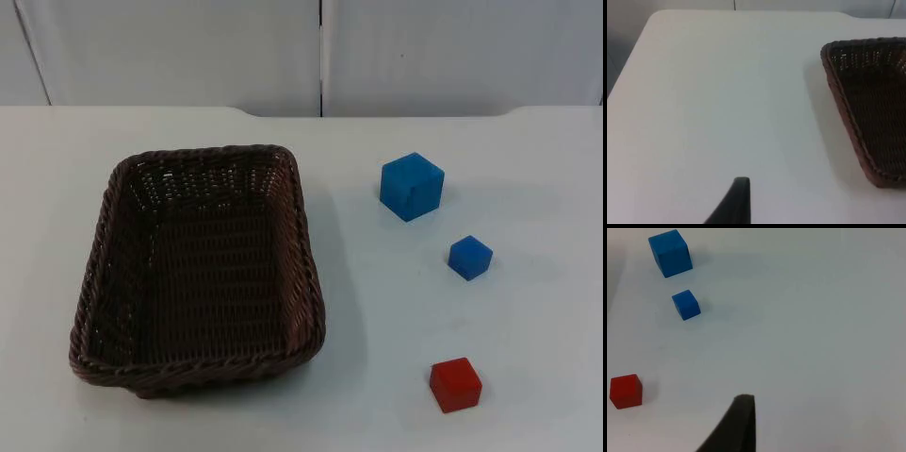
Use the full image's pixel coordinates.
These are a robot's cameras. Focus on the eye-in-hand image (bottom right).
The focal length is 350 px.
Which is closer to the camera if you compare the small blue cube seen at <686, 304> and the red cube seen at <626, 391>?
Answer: The red cube.
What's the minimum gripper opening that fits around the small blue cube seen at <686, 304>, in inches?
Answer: About 1.3 inches.
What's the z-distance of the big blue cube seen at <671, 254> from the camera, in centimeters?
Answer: About 55.0 centimeters.
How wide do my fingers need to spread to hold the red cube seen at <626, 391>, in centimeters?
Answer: About 3.8 centimeters.
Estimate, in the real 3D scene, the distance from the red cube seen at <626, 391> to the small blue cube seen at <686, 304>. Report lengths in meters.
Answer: About 0.151 meters.
